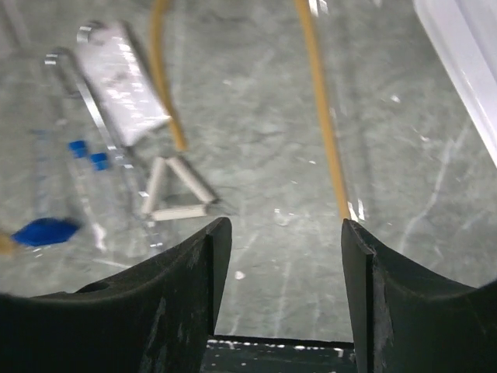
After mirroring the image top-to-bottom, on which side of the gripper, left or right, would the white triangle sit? left
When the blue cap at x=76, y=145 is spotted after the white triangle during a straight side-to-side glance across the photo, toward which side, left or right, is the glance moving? left
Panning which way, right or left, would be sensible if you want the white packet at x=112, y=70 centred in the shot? left
